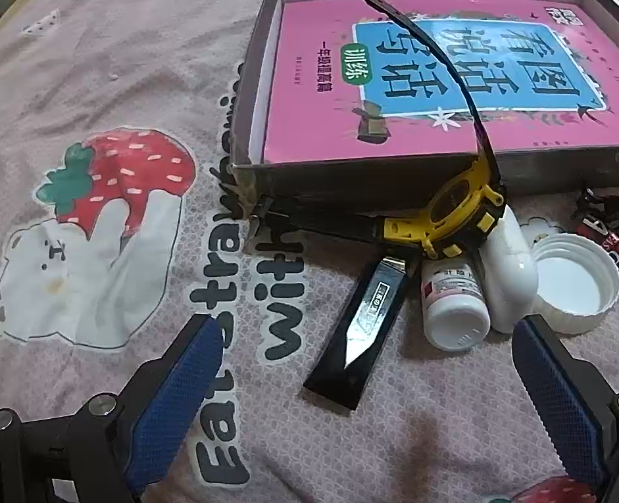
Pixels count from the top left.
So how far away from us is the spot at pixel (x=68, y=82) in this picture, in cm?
28.5 centimeters.
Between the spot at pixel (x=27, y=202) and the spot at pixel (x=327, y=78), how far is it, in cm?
21.7 centimeters.
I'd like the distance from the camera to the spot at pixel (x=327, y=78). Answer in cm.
24.9 centimeters.
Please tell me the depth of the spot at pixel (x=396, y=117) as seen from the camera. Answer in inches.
8.8 inches.
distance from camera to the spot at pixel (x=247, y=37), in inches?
11.4 inches.
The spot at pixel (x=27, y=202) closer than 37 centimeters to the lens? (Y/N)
Y.
